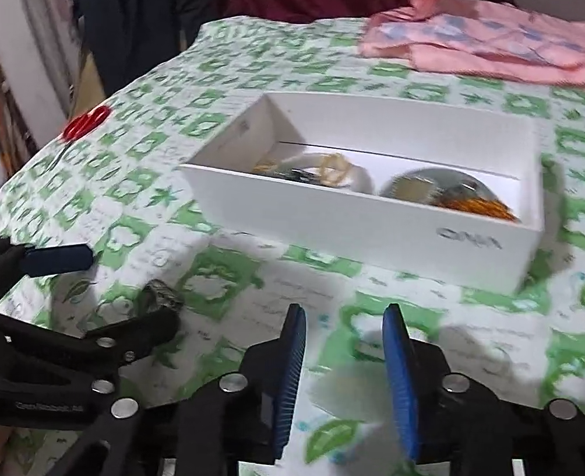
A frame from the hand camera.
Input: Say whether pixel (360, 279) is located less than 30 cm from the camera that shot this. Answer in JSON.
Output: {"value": true}
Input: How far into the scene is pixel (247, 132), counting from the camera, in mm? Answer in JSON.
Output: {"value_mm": 241}
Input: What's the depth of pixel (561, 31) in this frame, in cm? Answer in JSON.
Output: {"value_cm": 40.8}
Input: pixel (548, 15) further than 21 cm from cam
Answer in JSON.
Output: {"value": true}
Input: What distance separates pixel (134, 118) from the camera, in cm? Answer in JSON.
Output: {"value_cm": 40.8}
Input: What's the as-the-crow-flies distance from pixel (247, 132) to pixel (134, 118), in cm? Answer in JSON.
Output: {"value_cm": 25.1}
